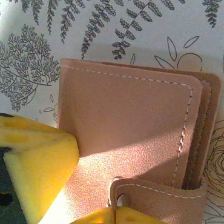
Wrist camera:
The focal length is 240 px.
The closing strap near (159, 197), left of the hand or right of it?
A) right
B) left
A
